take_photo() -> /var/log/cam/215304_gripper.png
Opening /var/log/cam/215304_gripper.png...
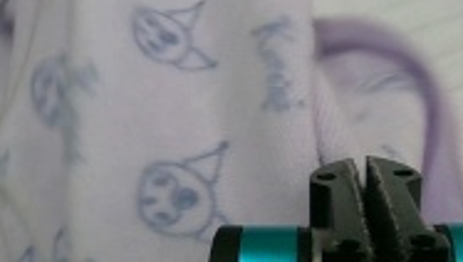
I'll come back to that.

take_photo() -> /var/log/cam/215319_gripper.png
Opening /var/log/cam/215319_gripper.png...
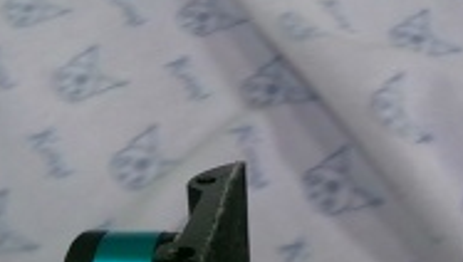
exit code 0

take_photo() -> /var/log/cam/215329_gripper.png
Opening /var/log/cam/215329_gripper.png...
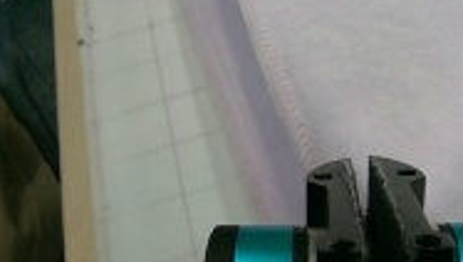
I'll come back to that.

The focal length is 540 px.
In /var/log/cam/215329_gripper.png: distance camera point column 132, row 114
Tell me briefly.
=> The depth is 183 millimetres.
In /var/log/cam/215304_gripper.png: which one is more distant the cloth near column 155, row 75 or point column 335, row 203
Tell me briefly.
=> The cloth near column 155, row 75, by depth.
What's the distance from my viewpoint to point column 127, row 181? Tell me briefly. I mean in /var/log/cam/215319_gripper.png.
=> Around 212 millimetres.
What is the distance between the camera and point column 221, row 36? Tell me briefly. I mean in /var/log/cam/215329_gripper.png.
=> It's 195 millimetres away.
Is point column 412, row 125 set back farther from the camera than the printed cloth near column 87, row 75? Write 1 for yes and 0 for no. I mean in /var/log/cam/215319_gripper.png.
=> 0
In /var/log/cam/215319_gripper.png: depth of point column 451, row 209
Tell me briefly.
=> It's 182 millimetres away.
